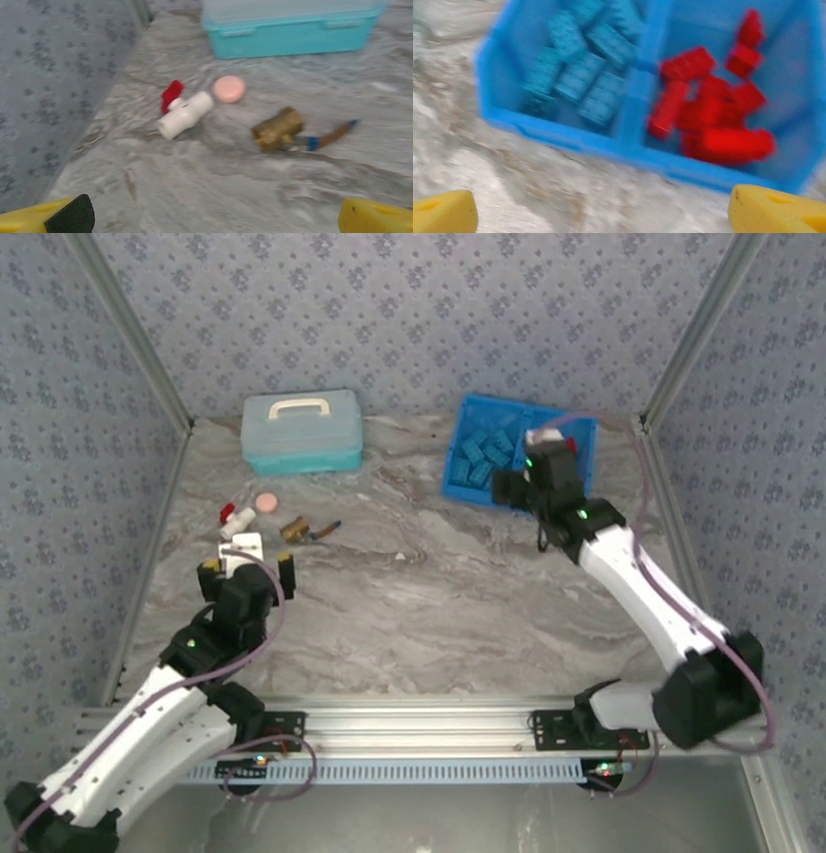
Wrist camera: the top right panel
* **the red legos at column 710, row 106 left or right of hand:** right
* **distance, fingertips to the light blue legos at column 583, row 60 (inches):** 11.4
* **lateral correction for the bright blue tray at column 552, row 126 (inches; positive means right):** -1.8
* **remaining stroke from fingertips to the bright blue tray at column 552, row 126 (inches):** 7.3
